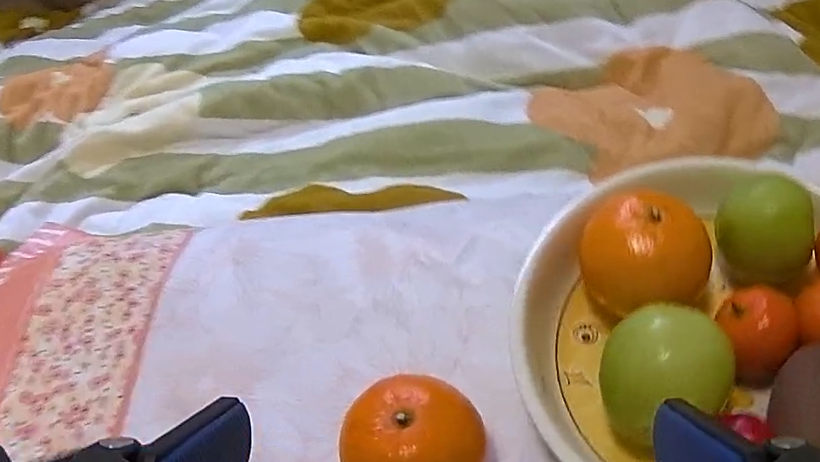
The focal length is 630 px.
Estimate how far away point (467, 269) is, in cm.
32.5
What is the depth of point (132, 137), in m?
0.771
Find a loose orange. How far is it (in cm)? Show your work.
Location: (411, 443)
Edge pixels: (338, 446), (487, 446)
Size in pixels = 487 - 338 = 149 px
Real size: about 5.7 cm
Distance from the camera = focal length * real size / size in pixels = 630 * 5.7 / 149 = 24.1 cm
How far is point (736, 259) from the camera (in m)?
0.270
